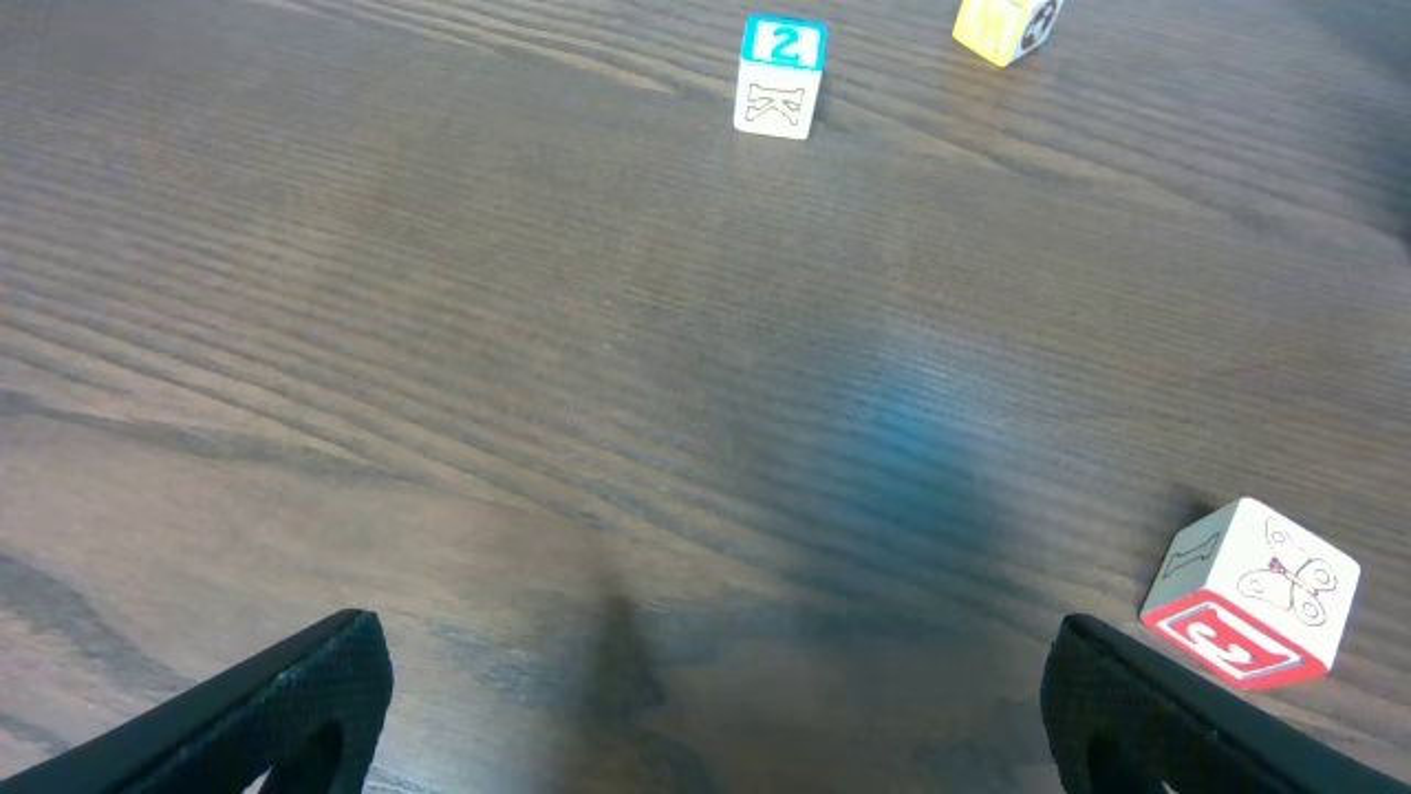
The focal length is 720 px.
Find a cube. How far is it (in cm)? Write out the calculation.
Position in the image: (986, 34)
Endpoints: (953, 34), (1048, 34)
Apparent size = 1048 - 953 = 95 px
Actual size: about 4.0 cm
Depth = focal length * actual size / apparent size = 720 * 4.0 / 95 = 30.3 cm
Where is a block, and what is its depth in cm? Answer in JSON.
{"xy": [1251, 594], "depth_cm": 16.4}
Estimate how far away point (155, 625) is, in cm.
17.4
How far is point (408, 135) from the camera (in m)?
0.265
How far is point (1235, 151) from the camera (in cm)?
29.0
